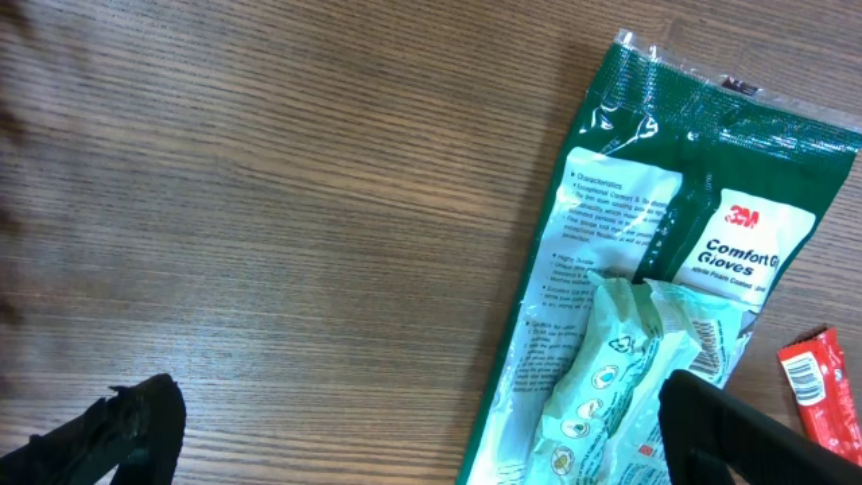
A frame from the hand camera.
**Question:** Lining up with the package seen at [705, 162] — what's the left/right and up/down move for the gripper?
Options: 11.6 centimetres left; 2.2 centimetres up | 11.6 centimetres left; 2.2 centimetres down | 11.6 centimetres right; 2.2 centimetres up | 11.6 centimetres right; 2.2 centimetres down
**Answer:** 11.6 centimetres right; 2.2 centimetres up

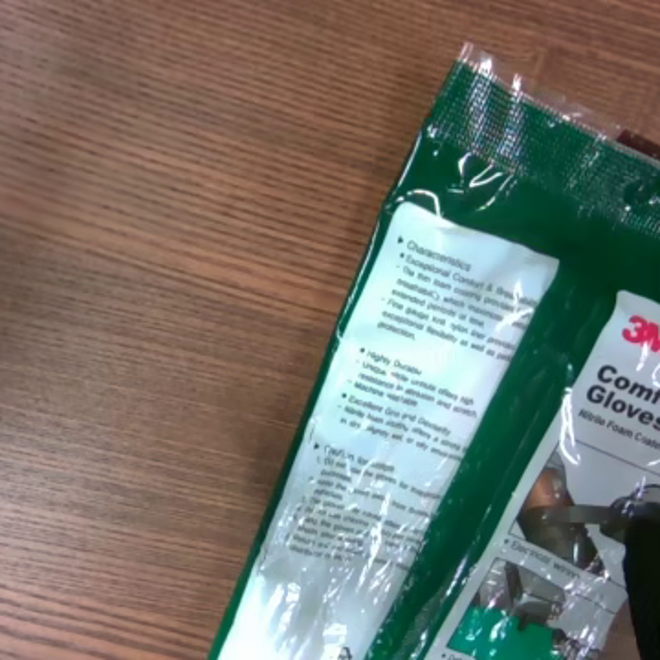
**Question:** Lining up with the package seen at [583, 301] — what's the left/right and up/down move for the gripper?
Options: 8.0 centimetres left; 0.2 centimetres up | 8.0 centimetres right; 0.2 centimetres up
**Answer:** 8.0 centimetres right; 0.2 centimetres up

